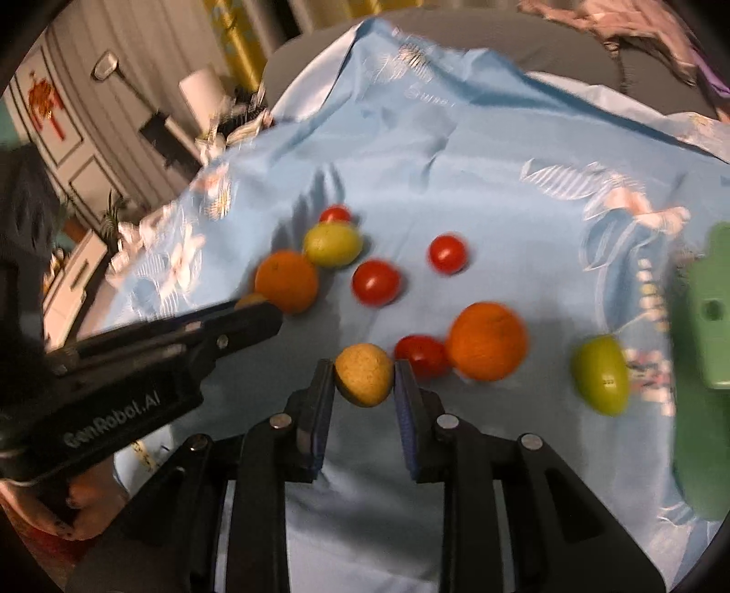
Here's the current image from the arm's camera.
Question: Sliding the green fruit at pixel (599, 369) straight sideways in the image until it meets the paler yellow fruit at pixel (363, 367), which direction would it travel: left or right?
Answer: left

Question: To touch the green fruit at pixel (599, 369) and then the paler yellow fruit at pixel (363, 367), should the gripper travel to the left or right?
Answer: left

Question: To keep the part of the blue flowered cloth at pixel (574, 205) in view, which half of the photo should you cover, the left or right?
Answer: left

